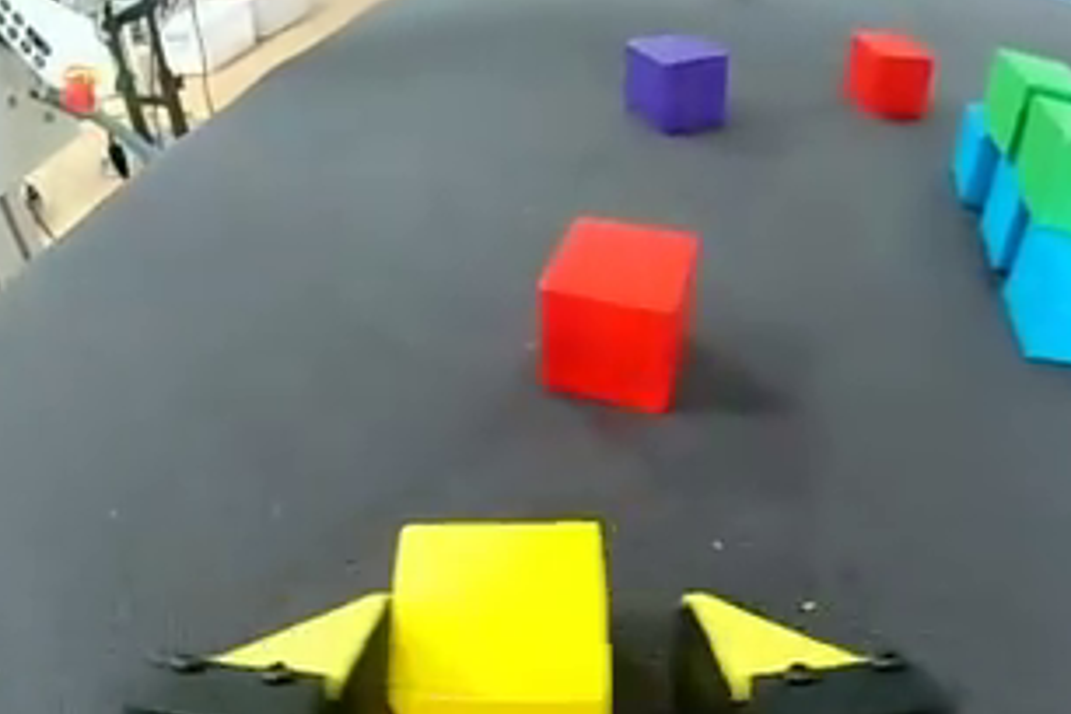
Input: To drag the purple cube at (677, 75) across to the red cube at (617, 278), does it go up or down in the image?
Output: down
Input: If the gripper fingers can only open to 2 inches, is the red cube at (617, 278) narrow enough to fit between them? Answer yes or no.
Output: yes
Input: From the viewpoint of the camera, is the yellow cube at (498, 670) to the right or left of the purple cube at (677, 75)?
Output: left
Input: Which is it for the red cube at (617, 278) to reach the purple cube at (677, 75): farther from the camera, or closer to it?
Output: farther
